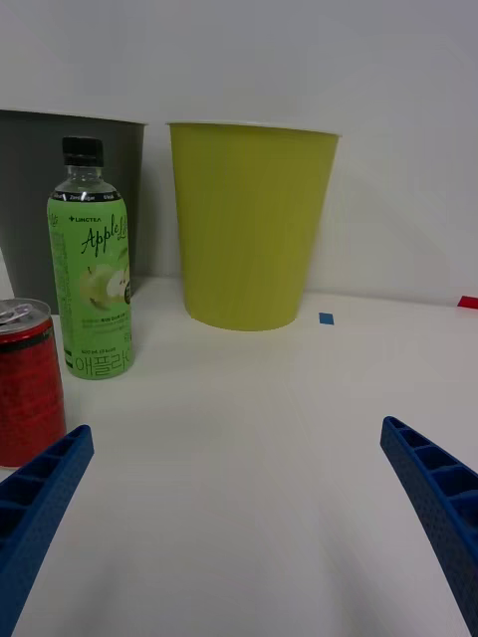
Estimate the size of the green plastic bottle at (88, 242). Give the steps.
Actual span ≈ 20.3 cm
Edge pixels: (83, 137), (95, 378)
Apparent span = √((95 − 83)² + (378 − 137)²) = 241 px
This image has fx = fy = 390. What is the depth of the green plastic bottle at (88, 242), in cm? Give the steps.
Distance from the camera = focal length × actual span ÷ apparent span = 390 × 20.3 ÷ 241 = 32.9 cm
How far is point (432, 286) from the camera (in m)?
0.613
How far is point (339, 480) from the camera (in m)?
0.273
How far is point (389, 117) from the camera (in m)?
0.523
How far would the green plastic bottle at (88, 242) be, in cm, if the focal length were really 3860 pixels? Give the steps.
Distance from the camera = focal length × actual span ÷ apparent span = 3860 × 20.3 ÷ 241 = 325.1 cm
